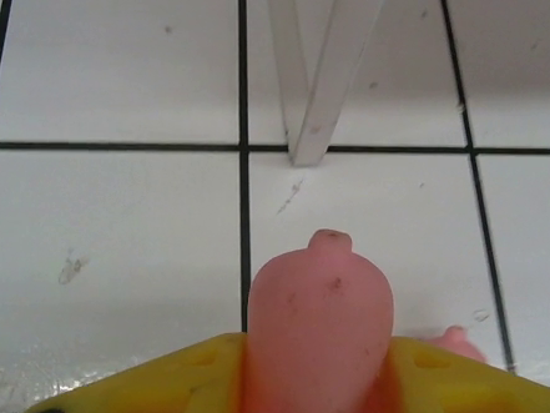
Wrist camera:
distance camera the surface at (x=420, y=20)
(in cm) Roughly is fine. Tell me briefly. Measured from the camera, the surface at (x=420, y=20) is 23 centimeters away.
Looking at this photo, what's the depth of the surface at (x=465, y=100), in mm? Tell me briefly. Relative to the camera, the surface at (x=465, y=100) sits at a depth of 219 millimeters.
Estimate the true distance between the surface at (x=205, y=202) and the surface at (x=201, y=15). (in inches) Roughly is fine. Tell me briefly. A string stretched from the surface at (x=205, y=202) to the surface at (x=201, y=15) would measure 3 inches.
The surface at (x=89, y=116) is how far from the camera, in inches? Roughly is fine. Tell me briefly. From where the picture was taken, the surface at (x=89, y=116) is about 8 inches away.
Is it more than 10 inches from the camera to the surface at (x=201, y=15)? no
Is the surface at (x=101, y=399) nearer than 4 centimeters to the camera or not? no
